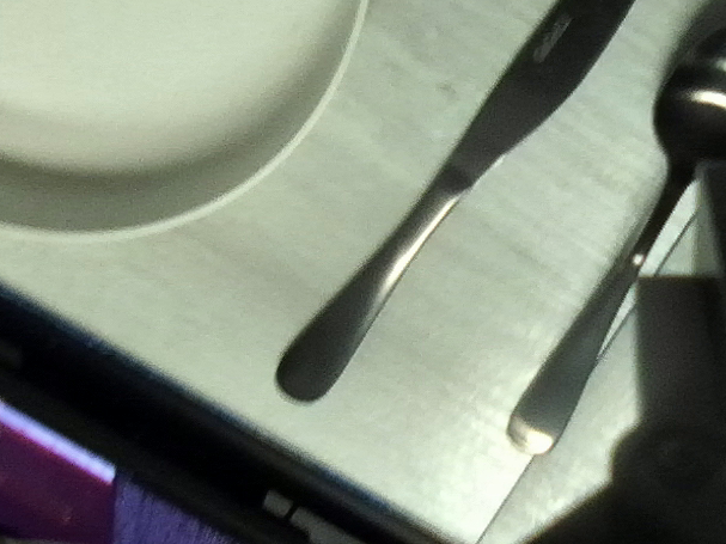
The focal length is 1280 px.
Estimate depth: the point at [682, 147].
The point at [682, 147] sits 40.9 cm from the camera.

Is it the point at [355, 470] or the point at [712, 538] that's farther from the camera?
For the point at [355, 470] versus the point at [712, 538], the deeper object is the point at [355, 470].

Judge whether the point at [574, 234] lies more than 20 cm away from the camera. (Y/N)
Y

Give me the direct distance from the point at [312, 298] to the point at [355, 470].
The vector from the point at [312, 298] to the point at [355, 470] has a length of 7.4 cm.

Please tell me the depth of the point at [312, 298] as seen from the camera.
Looking through the camera, the point at [312, 298] is about 49.4 cm away.

